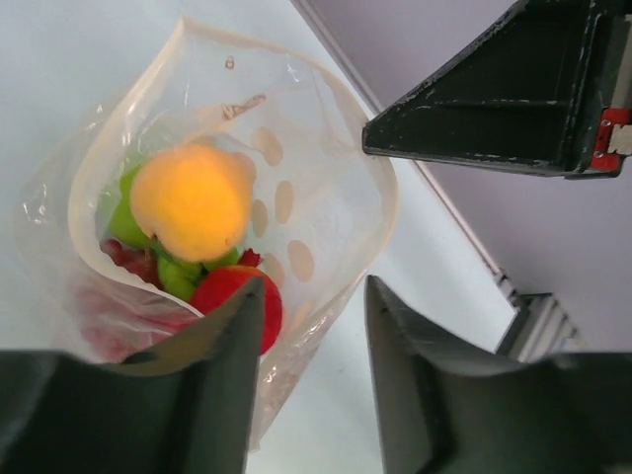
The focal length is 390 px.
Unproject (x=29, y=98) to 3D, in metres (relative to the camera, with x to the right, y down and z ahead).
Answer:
(-0.235, -0.111, 0.311)

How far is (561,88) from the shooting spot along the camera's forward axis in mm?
128

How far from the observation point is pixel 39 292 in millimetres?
290

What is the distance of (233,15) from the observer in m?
0.437

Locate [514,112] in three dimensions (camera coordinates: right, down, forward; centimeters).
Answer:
(7.0, -4.4, 13.6)

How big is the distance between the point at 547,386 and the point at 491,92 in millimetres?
129

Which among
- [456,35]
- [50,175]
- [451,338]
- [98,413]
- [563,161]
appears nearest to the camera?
[98,413]

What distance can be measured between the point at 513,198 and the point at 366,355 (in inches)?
12.51

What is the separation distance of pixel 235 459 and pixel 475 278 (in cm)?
50.6

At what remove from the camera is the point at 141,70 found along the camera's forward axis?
361 mm

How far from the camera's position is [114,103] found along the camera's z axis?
341 mm

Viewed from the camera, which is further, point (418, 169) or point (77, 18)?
point (418, 169)

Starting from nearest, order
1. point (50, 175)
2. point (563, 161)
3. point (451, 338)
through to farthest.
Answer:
1. point (451, 338)
2. point (563, 161)
3. point (50, 175)

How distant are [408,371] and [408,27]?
52.9 centimetres

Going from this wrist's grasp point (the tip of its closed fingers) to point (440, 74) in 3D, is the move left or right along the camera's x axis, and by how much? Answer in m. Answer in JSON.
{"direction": "right", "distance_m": 0.049}

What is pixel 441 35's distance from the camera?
1.582 ft

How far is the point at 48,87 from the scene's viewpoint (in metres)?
0.319

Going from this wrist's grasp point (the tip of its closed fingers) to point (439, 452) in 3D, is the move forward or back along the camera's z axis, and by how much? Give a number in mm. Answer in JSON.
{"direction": "back", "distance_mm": 83}

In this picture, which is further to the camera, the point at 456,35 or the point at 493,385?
the point at 456,35

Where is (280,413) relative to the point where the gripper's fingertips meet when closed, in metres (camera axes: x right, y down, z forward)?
(-0.034, 0.154, 0.218)

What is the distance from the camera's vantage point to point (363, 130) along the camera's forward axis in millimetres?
168

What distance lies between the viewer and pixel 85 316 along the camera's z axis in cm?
29.3

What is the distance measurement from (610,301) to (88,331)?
652mm

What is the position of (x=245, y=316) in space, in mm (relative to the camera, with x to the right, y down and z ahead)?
(-21, 23, 110)

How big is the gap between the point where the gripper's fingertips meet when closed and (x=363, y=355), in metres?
0.301

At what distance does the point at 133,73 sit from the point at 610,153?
0.374 m

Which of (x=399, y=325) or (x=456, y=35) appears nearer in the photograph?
(x=399, y=325)
